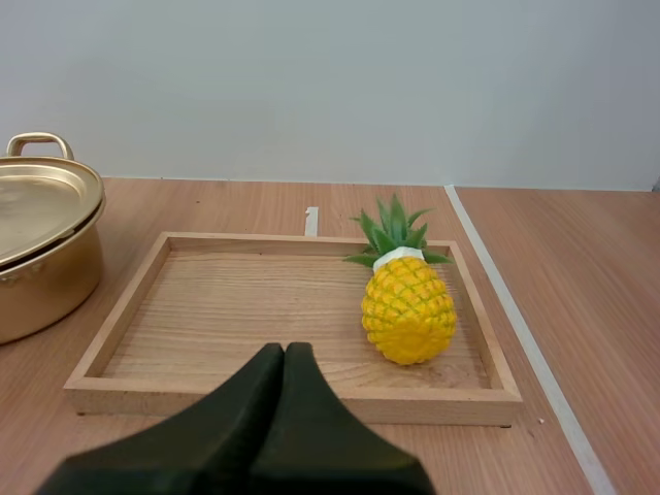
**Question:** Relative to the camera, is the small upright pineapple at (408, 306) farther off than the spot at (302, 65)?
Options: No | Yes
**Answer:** No

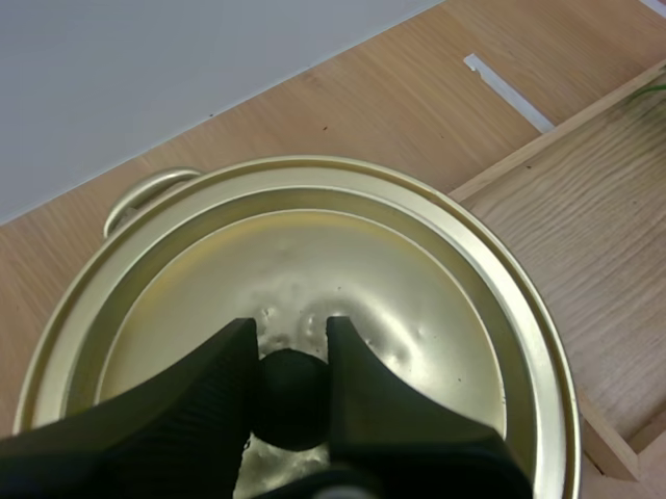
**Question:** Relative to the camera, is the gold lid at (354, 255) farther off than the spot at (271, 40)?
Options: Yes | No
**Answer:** No

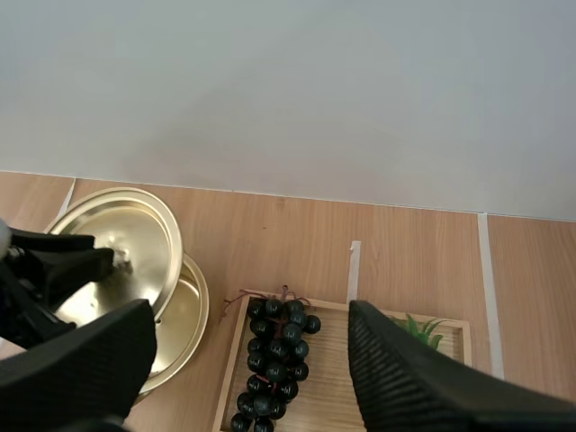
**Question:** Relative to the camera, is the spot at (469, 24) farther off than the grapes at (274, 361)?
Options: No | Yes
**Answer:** No

